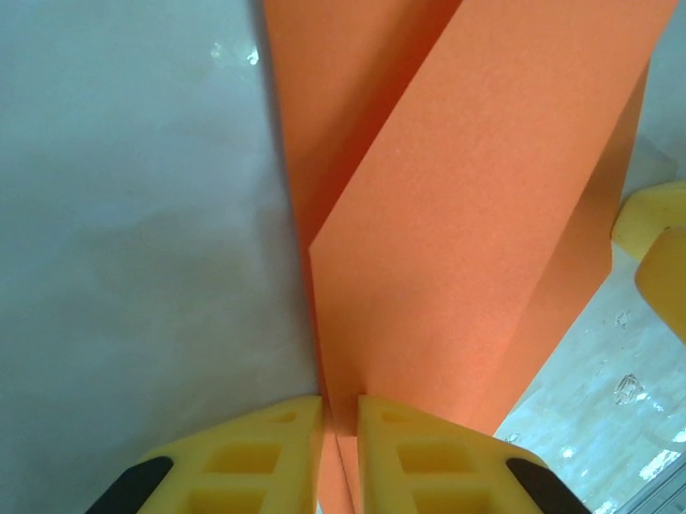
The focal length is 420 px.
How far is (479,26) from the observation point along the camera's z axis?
0.078 meters

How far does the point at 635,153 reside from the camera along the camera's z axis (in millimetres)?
110

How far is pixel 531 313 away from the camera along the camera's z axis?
11.8 cm

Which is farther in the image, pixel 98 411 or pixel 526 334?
pixel 526 334

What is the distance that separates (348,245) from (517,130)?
46 millimetres

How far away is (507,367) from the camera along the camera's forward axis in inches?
4.83

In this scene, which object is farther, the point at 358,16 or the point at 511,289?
the point at 511,289

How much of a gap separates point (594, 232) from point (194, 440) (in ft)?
0.371

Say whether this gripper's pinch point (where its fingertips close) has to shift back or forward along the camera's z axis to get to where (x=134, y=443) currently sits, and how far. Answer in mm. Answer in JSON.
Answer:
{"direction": "back", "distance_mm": 19}

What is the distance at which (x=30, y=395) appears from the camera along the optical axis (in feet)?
0.209

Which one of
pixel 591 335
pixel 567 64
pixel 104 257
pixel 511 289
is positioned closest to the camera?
pixel 104 257

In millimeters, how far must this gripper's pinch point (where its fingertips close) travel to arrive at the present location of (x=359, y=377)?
9

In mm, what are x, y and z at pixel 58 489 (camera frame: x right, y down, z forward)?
(-48, 39, 72)

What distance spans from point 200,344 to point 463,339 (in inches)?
2.66

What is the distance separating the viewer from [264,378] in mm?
82

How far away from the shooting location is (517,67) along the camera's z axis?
3.36 inches

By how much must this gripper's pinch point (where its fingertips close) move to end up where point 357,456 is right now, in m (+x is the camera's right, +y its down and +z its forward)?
(0.005, 0.015, 0.012)

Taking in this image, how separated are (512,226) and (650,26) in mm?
53

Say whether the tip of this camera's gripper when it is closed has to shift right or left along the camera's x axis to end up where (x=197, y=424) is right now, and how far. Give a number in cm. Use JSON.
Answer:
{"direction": "left", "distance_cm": 2.7}

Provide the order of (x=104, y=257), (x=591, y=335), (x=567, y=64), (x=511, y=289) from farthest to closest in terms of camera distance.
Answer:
(x=591, y=335) > (x=511, y=289) > (x=567, y=64) > (x=104, y=257)

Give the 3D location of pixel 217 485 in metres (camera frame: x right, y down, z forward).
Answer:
(-0.016, 0.031, 0.058)

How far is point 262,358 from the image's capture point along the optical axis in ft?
0.264

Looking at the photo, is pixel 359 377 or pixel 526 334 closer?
pixel 359 377

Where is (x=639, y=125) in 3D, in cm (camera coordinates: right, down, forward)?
(7.7, -3.4, 10.6)

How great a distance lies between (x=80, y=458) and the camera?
7.1cm

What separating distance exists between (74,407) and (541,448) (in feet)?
0.492

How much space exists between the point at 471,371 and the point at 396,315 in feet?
0.120
